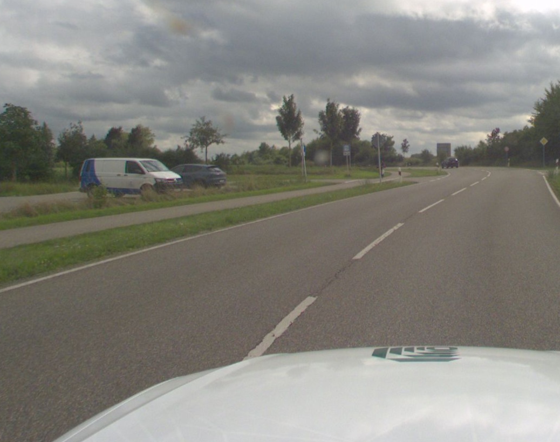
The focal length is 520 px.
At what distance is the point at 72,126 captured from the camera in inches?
1899

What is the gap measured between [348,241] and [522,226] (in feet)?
12.0

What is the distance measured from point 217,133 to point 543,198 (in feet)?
128

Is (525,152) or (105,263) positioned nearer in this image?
(105,263)

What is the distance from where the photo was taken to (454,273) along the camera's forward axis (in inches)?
254

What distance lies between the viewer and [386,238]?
9078 millimetres

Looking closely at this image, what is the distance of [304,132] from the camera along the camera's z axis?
171 feet

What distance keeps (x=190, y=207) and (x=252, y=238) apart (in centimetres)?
1072

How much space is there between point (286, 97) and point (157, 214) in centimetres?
3622

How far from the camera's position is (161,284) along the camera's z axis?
6.79m

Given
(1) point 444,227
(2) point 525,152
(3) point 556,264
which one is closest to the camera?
(3) point 556,264

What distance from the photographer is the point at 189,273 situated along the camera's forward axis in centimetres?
725

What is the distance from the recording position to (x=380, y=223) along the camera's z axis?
1117cm

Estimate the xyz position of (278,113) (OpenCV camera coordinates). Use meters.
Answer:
(0.15, -10.33, 51.79)

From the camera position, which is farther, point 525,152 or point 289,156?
point 525,152

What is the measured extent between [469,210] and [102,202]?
14483 mm

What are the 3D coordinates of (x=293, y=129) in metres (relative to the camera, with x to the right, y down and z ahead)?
(1.58, -9.02, 52.72)

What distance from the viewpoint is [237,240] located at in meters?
9.98

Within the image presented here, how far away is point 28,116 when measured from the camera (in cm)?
3645

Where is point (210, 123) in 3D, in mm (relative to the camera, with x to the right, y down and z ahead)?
(-6014, -9064, 50870)

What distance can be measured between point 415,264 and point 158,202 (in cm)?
1948

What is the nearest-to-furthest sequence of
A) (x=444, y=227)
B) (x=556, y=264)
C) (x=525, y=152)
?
(x=556, y=264) < (x=444, y=227) < (x=525, y=152)

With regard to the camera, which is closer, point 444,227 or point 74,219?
point 444,227
